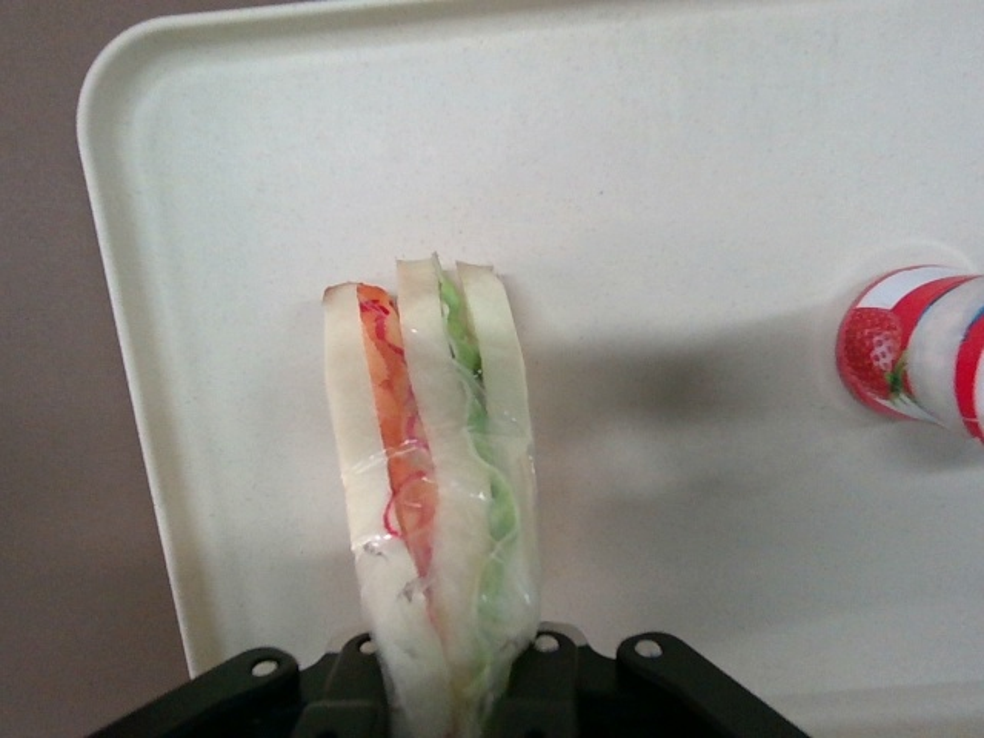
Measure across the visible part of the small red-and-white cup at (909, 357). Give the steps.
Physical span ≈ 4.7 cm
Edges: (909, 268), (909, 418)
Span in the image = 418 - 268 = 150 px
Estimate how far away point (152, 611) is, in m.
0.22
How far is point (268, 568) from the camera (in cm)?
21.2
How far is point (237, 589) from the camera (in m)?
0.21
